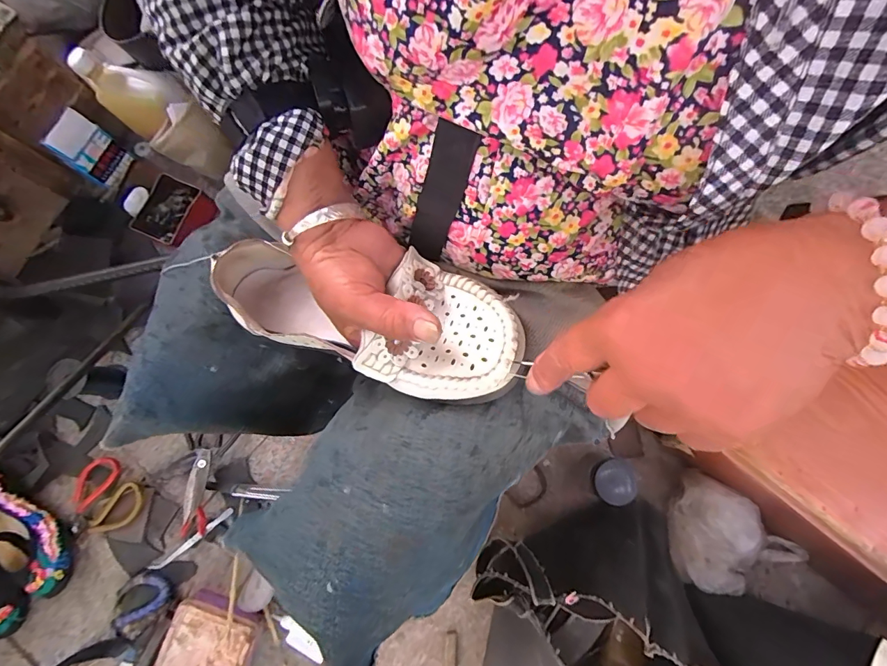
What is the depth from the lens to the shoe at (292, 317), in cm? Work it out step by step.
Opposite edges: (211, 256), (514, 378)
Physical span parallel to the image plane ≈ 22.5 cm
Span in pixels = sqrt((514 - 211)^2 + (378 - 256)^2) = 327 px
Focal length ≈ 420 px
Depth = focal length * physical span / span in pixels = 420 * 22.5 / 327 = 28.9 cm
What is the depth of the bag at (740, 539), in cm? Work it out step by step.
Opposite edges: (682, 491), (807, 560)
Physical span parallel to the image plane ≈ 20.2 cm
Span in pixels = sqrt((807 - 682)^2 + (560 - 491)^2) = 143 px
Depth = focal length * physical span / span in pixels = 420 * 20.2 / 143 = 59.3 cm
